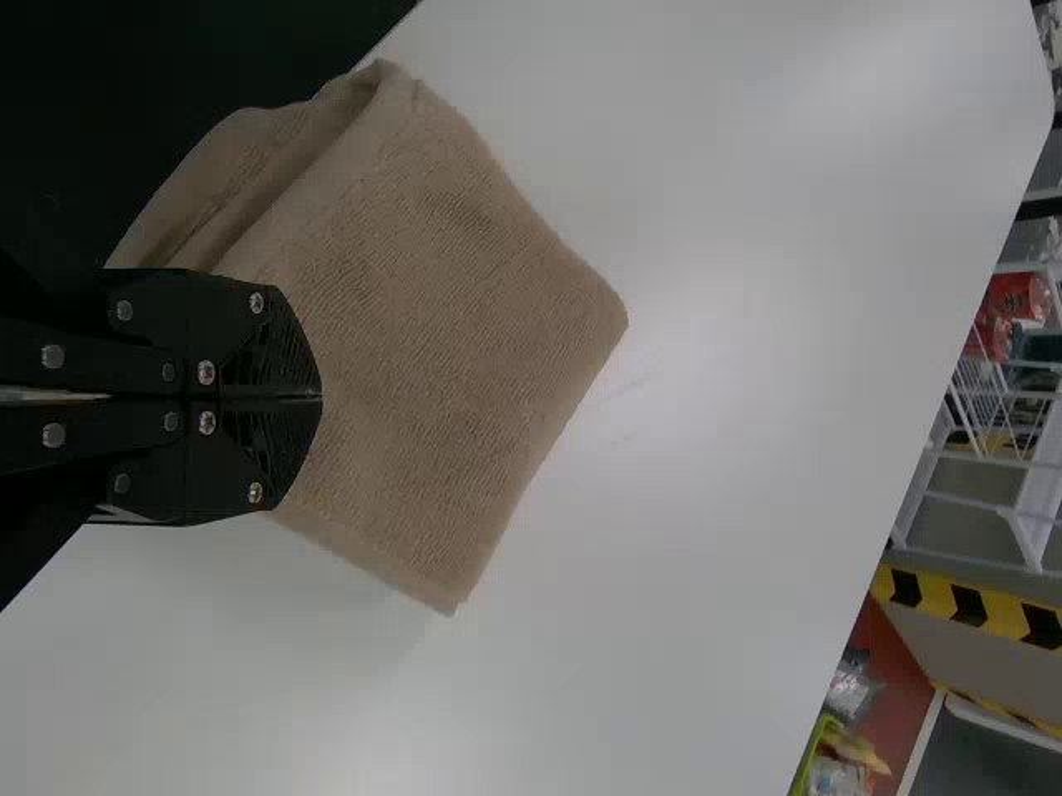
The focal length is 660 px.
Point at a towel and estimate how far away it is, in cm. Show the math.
Pixel: (438, 332)
Edges: (207, 134), (522, 492)
Apparent size = √((522 − 207)² + (492 − 134)²) = 477 px
Actual size ≈ 19.6 cm
Depth = focal length × actual size ÷ apparent size = 660 × 19.6 ÷ 477 = 27.1 cm
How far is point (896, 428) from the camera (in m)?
0.622
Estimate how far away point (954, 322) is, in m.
0.686
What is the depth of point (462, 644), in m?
0.351
